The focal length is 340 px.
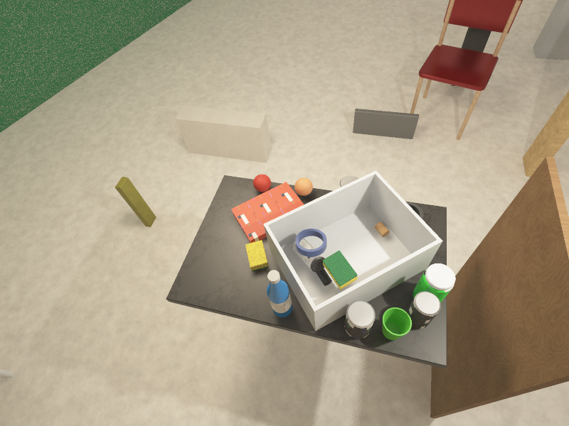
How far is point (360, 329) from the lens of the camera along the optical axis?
0.873 meters

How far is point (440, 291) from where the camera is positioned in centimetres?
87.2

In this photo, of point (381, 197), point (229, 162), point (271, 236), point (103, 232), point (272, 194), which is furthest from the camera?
point (229, 162)

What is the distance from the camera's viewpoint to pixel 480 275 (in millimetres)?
1256

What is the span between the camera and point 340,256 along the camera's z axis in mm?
980

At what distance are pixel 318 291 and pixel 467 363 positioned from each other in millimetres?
675

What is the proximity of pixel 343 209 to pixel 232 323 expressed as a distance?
1.122 meters

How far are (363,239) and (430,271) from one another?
27.8 cm

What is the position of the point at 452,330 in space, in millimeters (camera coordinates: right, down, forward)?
(729, 510, 1469)

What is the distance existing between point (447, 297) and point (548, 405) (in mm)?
657

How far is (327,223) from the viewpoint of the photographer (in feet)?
3.810

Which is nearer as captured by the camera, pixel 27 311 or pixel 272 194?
pixel 272 194

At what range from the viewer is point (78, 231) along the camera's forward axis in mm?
2408

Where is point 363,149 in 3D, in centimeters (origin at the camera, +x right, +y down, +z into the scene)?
(61.0, -49.0, 260.7)

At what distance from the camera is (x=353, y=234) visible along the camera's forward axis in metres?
1.145

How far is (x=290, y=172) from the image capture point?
8.328 feet

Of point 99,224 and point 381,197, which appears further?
point 99,224
